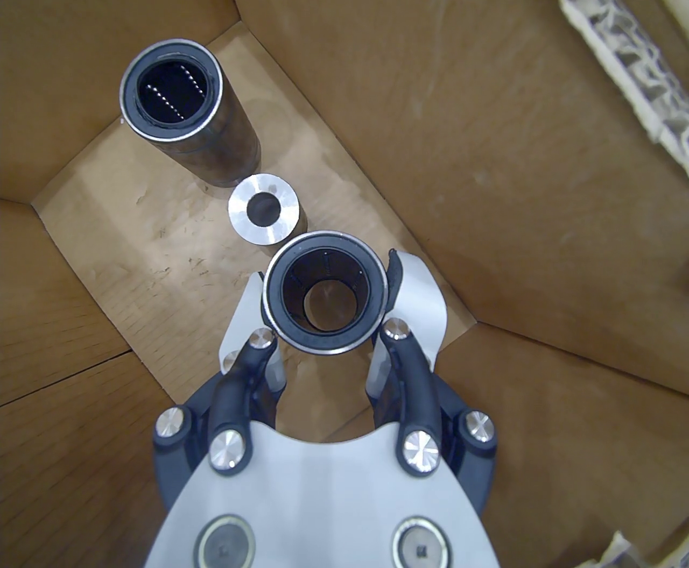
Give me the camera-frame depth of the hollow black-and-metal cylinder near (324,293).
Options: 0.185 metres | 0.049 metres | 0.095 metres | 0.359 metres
0.185 metres

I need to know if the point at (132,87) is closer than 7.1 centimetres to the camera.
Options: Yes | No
No

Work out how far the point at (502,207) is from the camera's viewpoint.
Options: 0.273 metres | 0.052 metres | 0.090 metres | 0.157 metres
0.090 metres

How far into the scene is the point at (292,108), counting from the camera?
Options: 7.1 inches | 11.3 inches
7.1 inches

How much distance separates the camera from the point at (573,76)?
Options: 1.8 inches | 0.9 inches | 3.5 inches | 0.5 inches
1.8 inches

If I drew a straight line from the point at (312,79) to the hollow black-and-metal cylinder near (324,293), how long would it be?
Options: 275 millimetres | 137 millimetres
137 millimetres

